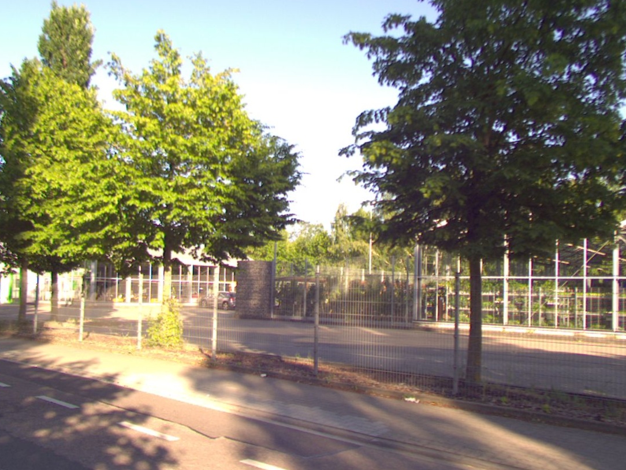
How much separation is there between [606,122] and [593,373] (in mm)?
4519

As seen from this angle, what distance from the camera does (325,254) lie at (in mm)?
70907

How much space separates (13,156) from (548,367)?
16.1 metres

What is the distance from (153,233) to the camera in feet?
44.3

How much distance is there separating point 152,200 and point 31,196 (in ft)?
24.7

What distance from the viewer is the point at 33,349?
11.1 metres

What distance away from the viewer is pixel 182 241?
49.0 feet

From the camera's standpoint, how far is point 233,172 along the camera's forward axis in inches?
457

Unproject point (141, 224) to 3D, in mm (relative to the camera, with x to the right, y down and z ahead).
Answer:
(-3572, -206, 11885)

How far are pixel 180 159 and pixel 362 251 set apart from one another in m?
53.8

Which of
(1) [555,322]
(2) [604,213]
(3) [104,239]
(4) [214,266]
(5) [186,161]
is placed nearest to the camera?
(2) [604,213]

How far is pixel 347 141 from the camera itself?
414 inches

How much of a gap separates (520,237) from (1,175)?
1409cm

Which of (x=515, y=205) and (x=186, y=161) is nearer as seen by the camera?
(x=515, y=205)

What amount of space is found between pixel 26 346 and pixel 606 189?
36.2ft

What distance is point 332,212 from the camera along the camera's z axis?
9602mm

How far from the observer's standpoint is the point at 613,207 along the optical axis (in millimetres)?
7868

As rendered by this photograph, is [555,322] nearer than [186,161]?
No

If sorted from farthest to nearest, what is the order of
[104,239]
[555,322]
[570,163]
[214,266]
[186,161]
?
[555,322] → [186,161] → [104,239] → [214,266] → [570,163]

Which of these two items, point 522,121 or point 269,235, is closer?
point 522,121

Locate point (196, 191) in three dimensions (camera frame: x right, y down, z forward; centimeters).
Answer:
(-230, -82, 1125)

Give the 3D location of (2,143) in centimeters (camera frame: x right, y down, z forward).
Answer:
(-893, -257, 1635)

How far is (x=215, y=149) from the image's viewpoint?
37.1 ft
